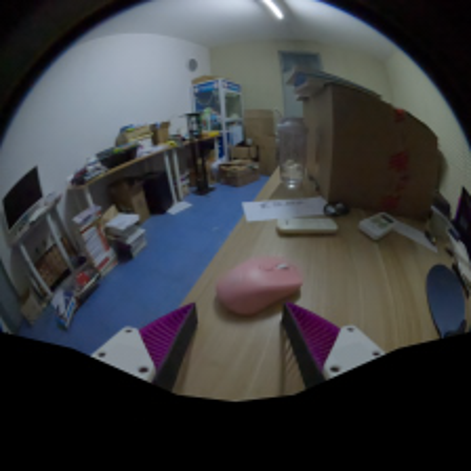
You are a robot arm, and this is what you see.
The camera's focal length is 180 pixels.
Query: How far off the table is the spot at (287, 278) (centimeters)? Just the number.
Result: 2.4
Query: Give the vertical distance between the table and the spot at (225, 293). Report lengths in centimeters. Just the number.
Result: 2.2
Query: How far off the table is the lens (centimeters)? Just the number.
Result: 19.3
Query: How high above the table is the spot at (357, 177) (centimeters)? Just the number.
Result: 8.6
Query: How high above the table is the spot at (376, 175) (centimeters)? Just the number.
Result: 10.1
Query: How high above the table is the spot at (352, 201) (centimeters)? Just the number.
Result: 1.9
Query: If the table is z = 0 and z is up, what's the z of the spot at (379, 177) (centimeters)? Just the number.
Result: 9.9
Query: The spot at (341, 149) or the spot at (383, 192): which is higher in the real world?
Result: spot at (341, 149)
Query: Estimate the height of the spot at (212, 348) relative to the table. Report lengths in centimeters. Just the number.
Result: 0.0
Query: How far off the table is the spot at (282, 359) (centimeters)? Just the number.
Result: 0.0
